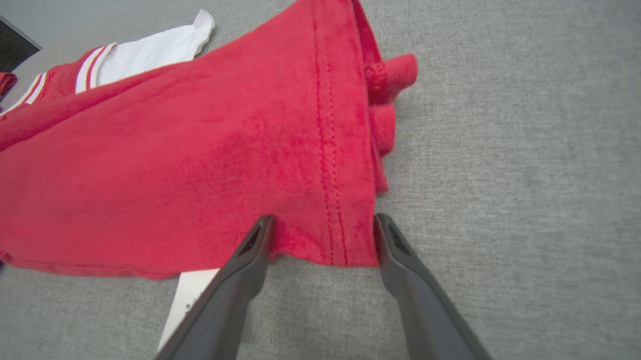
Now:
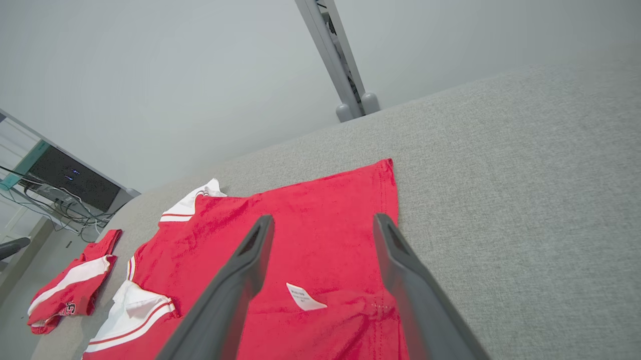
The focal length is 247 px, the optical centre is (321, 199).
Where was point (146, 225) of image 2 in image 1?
[50, 68]
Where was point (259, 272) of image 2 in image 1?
on the gripper
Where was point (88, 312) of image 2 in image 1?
out of view
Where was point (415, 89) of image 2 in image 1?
out of view
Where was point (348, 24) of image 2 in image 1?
out of view
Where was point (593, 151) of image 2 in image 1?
out of view
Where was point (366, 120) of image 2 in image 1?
out of view
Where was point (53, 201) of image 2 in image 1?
out of view
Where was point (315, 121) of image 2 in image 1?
out of view
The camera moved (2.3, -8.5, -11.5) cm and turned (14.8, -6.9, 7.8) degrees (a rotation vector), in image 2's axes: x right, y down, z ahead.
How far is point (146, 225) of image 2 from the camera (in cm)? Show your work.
Same point in image 1: (50, 68)
Lens distortion: too large to triangulate
Depth ≈ 46.8 cm
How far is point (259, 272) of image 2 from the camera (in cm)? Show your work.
Same point in image 1: it moves with the camera, so can't triangulate
Depth ≈ 8.5 cm
